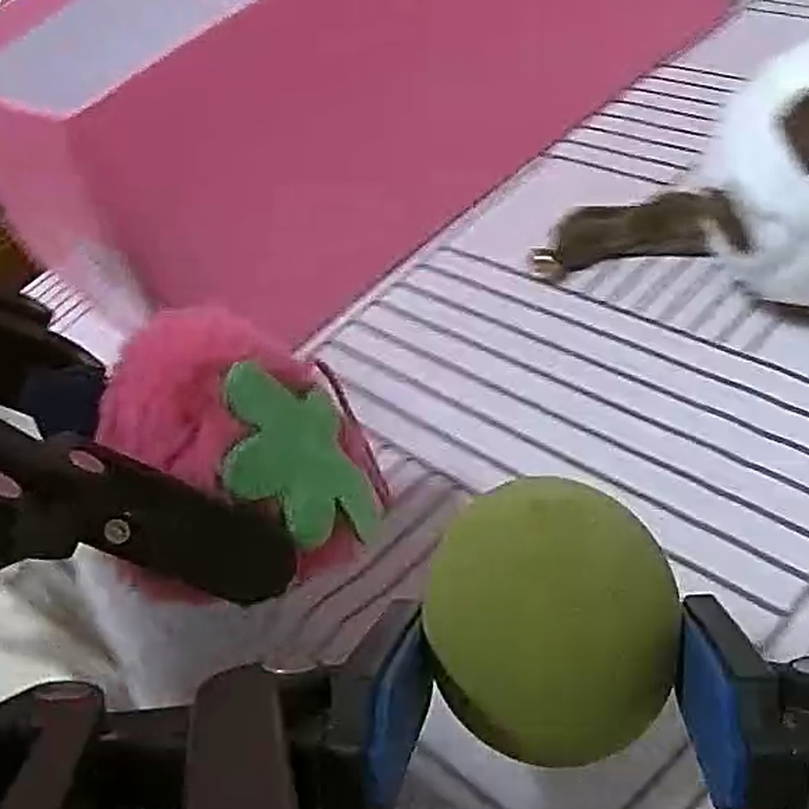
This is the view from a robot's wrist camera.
Checking: how far is the soft olive-green ball from my camera right now? In mm, please. Roughly 129 millimeters.
For a two-finger grasp, how wide is the soft olive-green ball? In mm, please. Roughly 33 millimeters.
